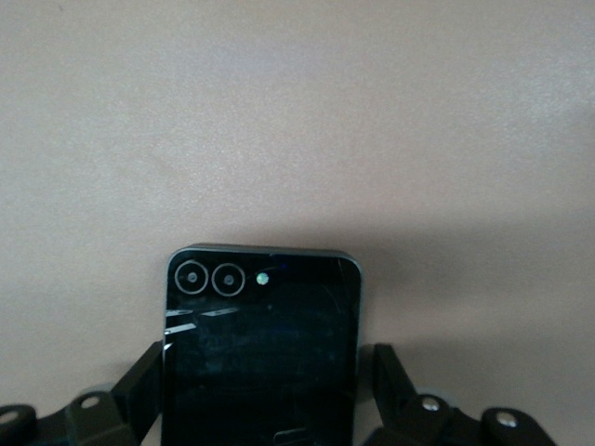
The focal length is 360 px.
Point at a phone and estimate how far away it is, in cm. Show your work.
Pixel: (261, 336)
Edge pixels: (163, 344), (356, 353)
Size in pixels = √((356 − 163)² + (353 − 344)²) = 193 px
Real size ≈ 7.0 cm
Distance = focal length × real size ÷ size in pixels = 360 × 7.0 ÷ 193 = 13.1 cm
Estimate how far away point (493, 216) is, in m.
0.143
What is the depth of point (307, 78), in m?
0.141
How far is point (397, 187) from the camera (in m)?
0.143
